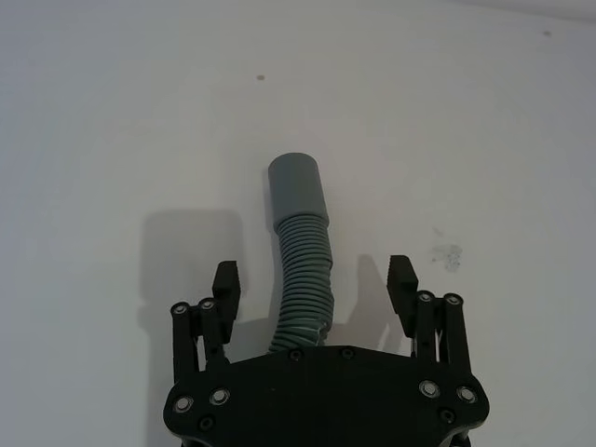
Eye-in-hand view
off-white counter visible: yes
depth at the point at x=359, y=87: 10.5 inches
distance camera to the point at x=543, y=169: 9.9 inches
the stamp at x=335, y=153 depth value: not in the image
